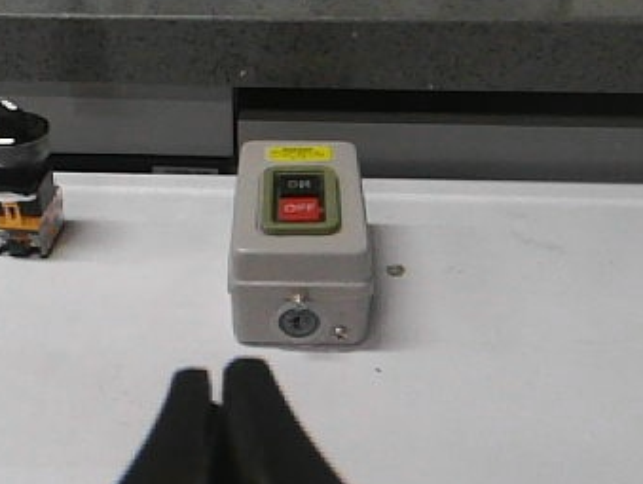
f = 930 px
In this picture, how far from the camera is the spot at [518, 325]? No need to be exact. Say it as you would aloud.

forty-two centimetres

Along the optical axis, what's the offset from the spot at [241, 384] to the spot at [543, 308]? No need to be exact. Say it as you would aloud.

thirty-three centimetres

Looking at this photo, what's the depth of the spot at [332, 454]? No need to be exact. Say it as you would aloud.

thirty-five centimetres

If I'm looking through this camera, how far away is the spot at [200, 352]? No need to be exact. Say it as you would aloud.

forty centimetres

For the spot at [101, 446] and the spot at [90, 243], whose distance to the camera is larger?

the spot at [90, 243]

Distance between the spot at [101, 446] and the spot at [241, 384] please
No need to be exact. Say it as you would aloud.

twenty-six centimetres

The spot at [90, 243] and the spot at [200, 352]: distance? No need to be exact. Say it as you would aloud.

ten centimetres

